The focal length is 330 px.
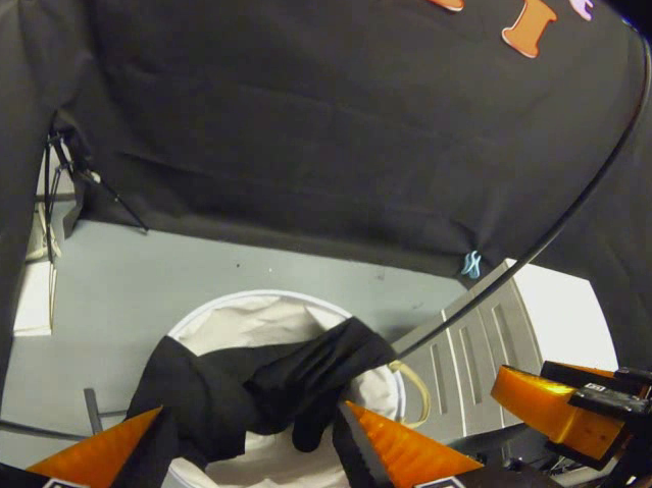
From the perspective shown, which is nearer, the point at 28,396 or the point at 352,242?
the point at 28,396

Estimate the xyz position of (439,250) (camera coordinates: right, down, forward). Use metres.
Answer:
(0.523, 0.022, 1.436)

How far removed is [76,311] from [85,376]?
0.866ft

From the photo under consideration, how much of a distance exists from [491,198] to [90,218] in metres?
1.58

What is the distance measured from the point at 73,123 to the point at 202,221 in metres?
0.61

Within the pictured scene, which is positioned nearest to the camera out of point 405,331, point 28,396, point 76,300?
point 28,396

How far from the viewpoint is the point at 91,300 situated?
87.9cm

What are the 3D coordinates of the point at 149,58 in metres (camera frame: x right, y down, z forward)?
(-0.400, -0.554, 0.608)

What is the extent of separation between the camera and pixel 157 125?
2.592 feet

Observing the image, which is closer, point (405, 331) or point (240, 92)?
point (240, 92)

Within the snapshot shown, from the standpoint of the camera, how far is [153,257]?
42.48 inches

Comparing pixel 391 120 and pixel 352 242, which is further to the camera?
pixel 352 242

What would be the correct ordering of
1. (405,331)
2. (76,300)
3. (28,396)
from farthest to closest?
(405,331), (76,300), (28,396)

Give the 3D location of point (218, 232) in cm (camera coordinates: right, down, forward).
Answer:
(-40.2, -5.3, 118.4)

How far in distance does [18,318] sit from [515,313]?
1.45m

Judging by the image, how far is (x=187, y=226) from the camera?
3.726 feet

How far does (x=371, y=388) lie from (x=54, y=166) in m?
1.16

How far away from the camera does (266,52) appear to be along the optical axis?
2.153 feet

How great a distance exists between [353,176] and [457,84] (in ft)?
1.59

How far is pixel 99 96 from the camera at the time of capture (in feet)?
2.18

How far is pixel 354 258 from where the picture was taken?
1402mm

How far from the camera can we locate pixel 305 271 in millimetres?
1305

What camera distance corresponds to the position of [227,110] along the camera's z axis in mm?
784
